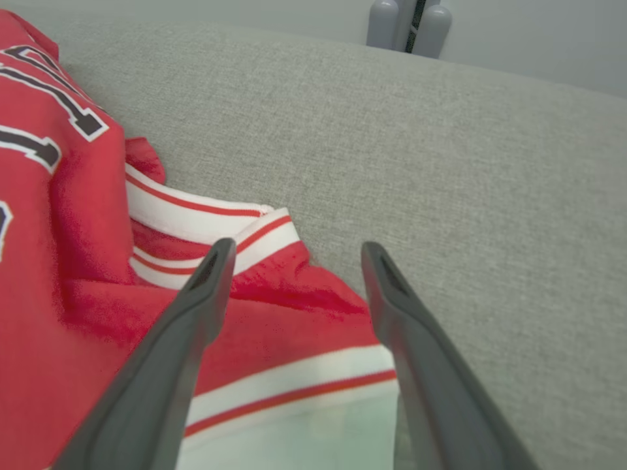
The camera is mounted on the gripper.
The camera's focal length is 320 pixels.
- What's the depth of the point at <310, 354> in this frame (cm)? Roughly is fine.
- I'd estimate 12 centimetres.
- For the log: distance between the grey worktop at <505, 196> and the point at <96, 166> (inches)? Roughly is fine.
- Best guess: 7 inches.
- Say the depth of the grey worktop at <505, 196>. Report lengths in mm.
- It's roughly 161 millimetres from the lens.
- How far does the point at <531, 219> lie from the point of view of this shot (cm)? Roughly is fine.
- Close to 16 centimetres.
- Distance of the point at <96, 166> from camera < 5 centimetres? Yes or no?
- no
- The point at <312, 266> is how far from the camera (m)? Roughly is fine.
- Looks like 0.13 metres.
